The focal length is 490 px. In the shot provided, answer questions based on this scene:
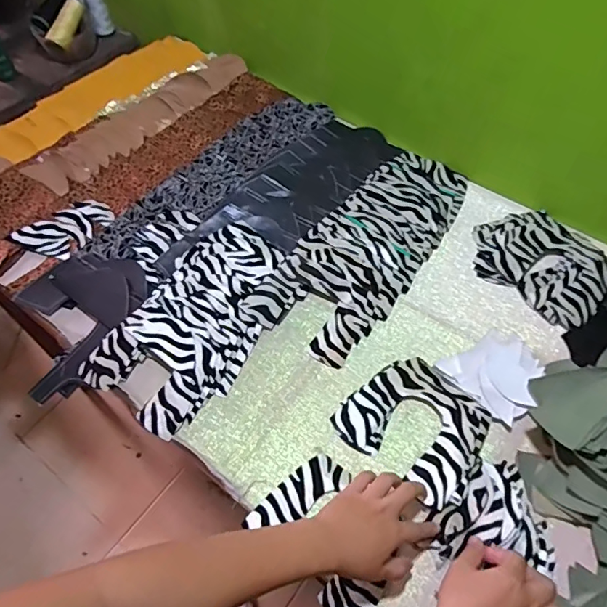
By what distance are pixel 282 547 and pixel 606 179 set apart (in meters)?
0.668

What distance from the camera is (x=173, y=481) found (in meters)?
1.272

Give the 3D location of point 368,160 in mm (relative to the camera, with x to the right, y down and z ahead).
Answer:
(110, -241, 821)

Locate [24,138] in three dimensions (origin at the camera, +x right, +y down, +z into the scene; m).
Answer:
(-0.487, -0.288, 0.836)

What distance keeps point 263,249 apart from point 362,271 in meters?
0.147

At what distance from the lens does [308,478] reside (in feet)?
1.838

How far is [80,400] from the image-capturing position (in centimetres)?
140.0

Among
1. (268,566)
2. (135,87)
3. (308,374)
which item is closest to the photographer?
(268,566)

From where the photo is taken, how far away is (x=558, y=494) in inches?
21.40

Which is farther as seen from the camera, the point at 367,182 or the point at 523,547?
the point at 367,182

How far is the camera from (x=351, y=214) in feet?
2.463

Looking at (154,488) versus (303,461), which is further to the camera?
(154,488)

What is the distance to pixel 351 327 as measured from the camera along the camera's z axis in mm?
660

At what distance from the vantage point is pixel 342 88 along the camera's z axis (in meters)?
0.862

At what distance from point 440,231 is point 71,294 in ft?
1.818

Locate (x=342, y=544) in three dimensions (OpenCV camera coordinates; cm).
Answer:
(3.4, 21.4, 44.0)

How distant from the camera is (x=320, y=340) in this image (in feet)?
2.133

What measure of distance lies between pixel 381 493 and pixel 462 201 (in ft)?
1.622

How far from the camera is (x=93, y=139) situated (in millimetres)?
850

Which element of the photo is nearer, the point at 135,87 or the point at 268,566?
the point at 268,566

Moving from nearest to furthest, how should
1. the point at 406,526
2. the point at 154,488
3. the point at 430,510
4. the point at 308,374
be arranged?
1. the point at 406,526
2. the point at 430,510
3. the point at 308,374
4. the point at 154,488

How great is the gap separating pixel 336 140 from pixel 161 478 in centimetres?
96.0

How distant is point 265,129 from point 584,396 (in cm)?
64.3
